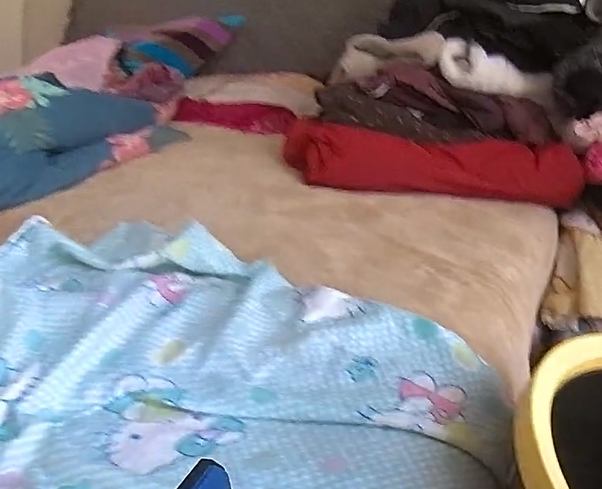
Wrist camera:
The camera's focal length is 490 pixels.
depth of pixel [300, 186]
Round it. Answer in a sentence.
In this image, the depth of pixel [300, 186] is roughly 33 inches.
which of pixel [532, 15] and pixel [298, 481] does the camera see from farther away
Answer in a sentence.
Between pixel [532, 15] and pixel [298, 481], the object deeper in the scene is pixel [532, 15].
Is pixel [235, 324] nearer to the camera than pixel [216, 411], or the other way round? Answer in a sentence.
Measured from the camera, the closer of pixel [216, 411] and pixel [235, 324] is pixel [216, 411].
What's the range from the camera to pixel [252, 180]? Round it. Tell me briefly.
The picture puts pixel [252, 180] at a depth of 33 inches.
What's the 3D distance pixel [300, 186] to pixel [235, 324]? Round it. Answer in a sentence.
The segment joining pixel [300, 186] and pixel [235, 324] has a length of 18 inches.
Quick one: depth of pixel [575, 427]? Round it. Answer in a sentence.
The estimated depth of pixel [575, 427] from the camera is 13 inches.
Judging from the image, how far is pixel [252, 180] from pixel [216, 411]? Round it. Tell me briefly.
The Euclidean distance from pixel [252, 180] to pixel [216, 411] measures 22 inches.
